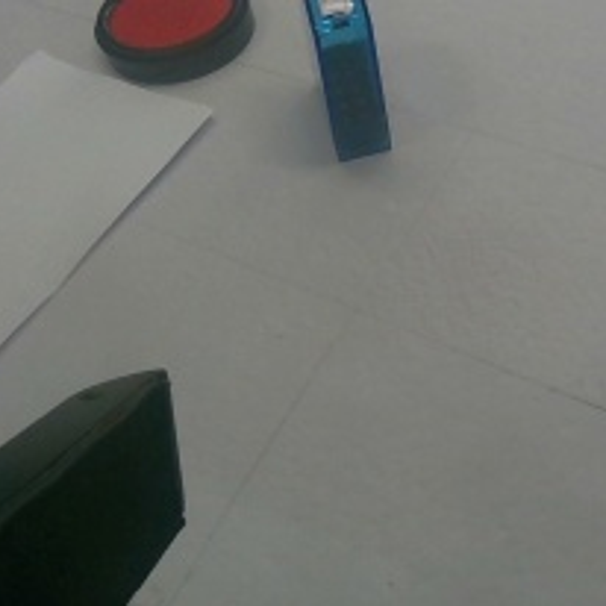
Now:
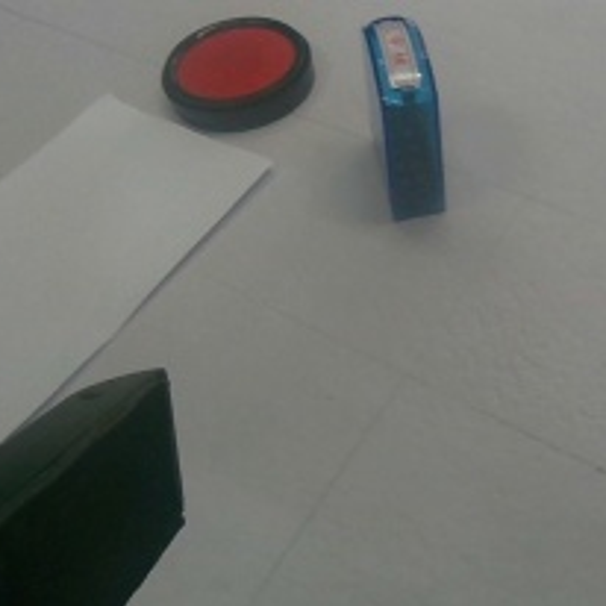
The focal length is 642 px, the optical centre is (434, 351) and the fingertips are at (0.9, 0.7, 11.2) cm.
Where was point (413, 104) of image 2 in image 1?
[351, 41]
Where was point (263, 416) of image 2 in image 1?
[213, 358]
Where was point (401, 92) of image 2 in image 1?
[331, 20]
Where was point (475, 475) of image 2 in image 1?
[428, 402]
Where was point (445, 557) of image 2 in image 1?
[401, 483]
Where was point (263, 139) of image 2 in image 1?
[202, 88]
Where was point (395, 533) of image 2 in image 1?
[350, 464]
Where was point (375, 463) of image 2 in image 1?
[327, 397]
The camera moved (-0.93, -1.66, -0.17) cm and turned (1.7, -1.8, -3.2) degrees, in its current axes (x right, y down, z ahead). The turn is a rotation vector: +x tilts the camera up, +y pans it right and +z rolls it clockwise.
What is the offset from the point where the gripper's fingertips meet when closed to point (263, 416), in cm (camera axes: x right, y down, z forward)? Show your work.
In image 1: (213, 358)
Lens distortion: small
Corrected for the turn = (213, 358) rotated by (-1.7, 1.8, 3.2) degrees = (235, 365)
Parallax in y = 365 - 416 = -51 px
Pixels from centre = 365 - 351 = 14 px
Depth = (focal length * move down - pixels from centre * move ahead) / parallax = (642 * (-1.66) - 14 * (-0.17)) / (-51) = (-1065.72 - (-2.38)) / (-51) = -1063.34 / (-51) = 20.8 cm
Right of the camera = (x - centre x) * depth / focal length = (263 - 434) * 20.8 / 642 = -5.5 cm
Down from the camera = (y - centre y) * depth / focal length = (416 - 351) * 20.8 / 642 = 2.1 cm
From the fingertips = (right, down, depth) - fingertips = (-5.5, 2.1, 20.8) - (0.9, 0.7, 11.2) = (-6.4, 1.4, 9.6) cm
If I closed now, would that point be between the fingertips? no
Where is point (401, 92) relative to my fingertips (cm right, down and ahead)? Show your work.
In image 1: (331, 20)
Lens distortion: small
Corrected for the turn = (331, 20) rotated by (-1.7, 1.8, 3.2) degrees = (371, 40)
Parallax in y = 40 - 92 = -52 px
Pixels from centre = 40 - 351 = -311 px
Depth = (focal length * move down - pixels from centre * move ahead) / parallax = (642 * (-1.66) - (-311) * (-0.17)) / (-52) = (-1065.72 - 52.87) / (-52) = -1118.59 / (-52) = 21.5 cm
Right of the camera = (x - centre x) * depth / focal length = (401 - 434) * 21.5 / 642 = -1.1 cm
Down from the camera = (y - centre y) * depth / focal length = (92 - 351) * 21.5 / 642 = -8.7 cm
From the fingertips = (right, down, depth) - fingertips = (-1.1, -8.7, 21.5) - (0.9, 0.7, 11.2) = (-2.0, -9.4, 10.3) cm
If I closed now, would that point be between the fingertips? no
